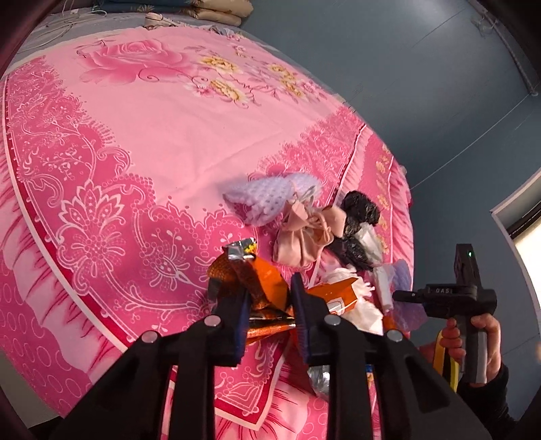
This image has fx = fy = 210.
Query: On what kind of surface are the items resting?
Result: A pink floral sheet on a bed
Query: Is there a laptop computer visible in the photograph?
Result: No
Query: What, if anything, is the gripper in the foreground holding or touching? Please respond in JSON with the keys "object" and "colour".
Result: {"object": "crumpled wrapper", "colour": "orange and brown"}
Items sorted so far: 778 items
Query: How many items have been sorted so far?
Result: 778 items
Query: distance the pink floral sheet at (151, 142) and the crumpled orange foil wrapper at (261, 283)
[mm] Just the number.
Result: 204
